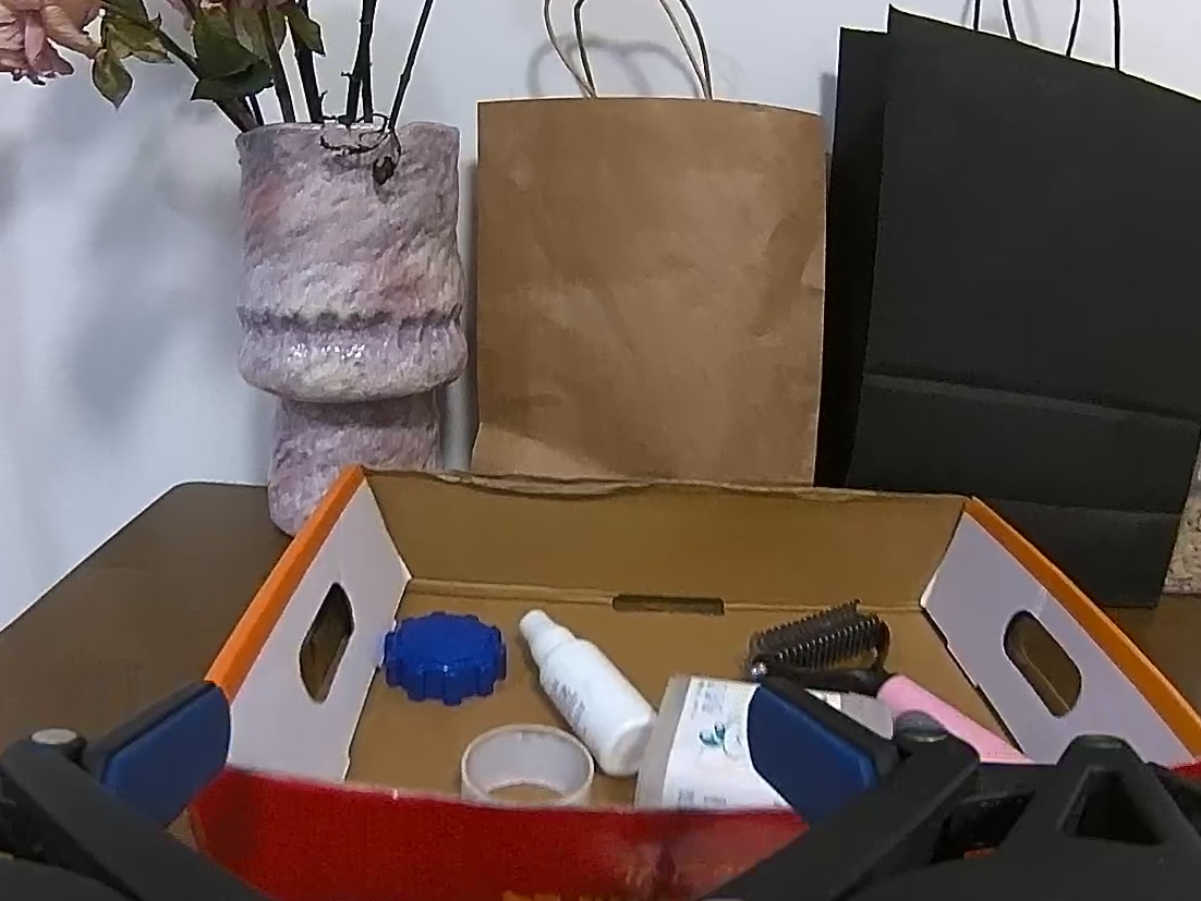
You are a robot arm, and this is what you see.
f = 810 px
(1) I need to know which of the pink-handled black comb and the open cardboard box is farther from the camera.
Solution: the open cardboard box
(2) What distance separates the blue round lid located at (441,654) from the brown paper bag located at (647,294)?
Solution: 230 millimeters
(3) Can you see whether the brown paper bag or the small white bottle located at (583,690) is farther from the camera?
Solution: the brown paper bag
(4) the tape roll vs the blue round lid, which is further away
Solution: the blue round lid
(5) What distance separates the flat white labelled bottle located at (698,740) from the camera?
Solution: 246 millimeters
